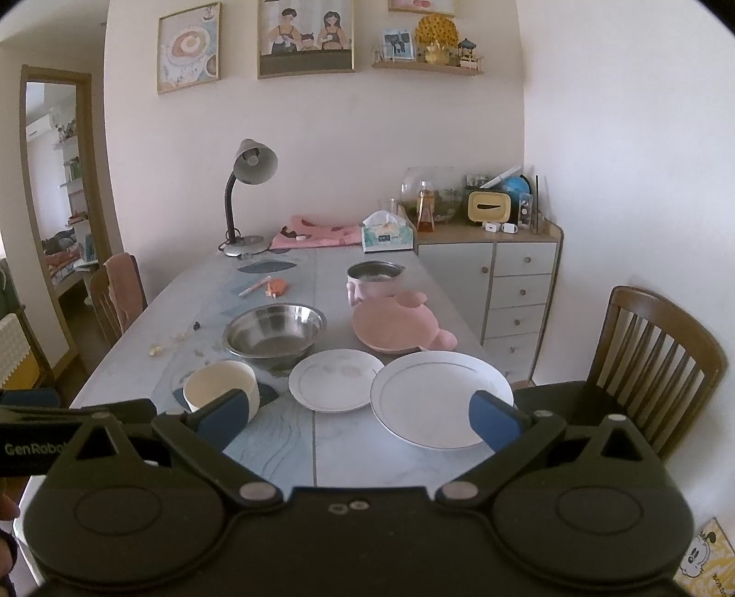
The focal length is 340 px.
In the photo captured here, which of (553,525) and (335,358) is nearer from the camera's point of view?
(553,525)

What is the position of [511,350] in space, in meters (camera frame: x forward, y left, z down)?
(1.392, -0.658, 0.168)

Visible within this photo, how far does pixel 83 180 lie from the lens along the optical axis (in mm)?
2053

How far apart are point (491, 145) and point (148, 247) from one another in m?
1.611

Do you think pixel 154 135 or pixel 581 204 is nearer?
pixel 581 204

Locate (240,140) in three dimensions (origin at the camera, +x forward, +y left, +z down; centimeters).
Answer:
(120.0, 48.2, -69.0)

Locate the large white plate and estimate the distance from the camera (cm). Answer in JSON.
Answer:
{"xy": [440, 397], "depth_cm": 50.4}

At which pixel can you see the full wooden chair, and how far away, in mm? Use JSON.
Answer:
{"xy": [652, 367], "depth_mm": 724}

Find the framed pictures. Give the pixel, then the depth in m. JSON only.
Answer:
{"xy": [305, 36], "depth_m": 1.011}

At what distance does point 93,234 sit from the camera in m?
2.320

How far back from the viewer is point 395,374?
522 mm

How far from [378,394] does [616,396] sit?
2.912 feet

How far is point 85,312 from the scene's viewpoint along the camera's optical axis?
8.169 ft

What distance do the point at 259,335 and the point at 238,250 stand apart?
0.613m

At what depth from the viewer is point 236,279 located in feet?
3.164

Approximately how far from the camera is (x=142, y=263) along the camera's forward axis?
1.378 meters

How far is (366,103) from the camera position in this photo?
118.6 cm

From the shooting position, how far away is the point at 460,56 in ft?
3.396

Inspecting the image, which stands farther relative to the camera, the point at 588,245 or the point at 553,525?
the point at 588,245

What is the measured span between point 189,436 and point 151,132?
156.2cm
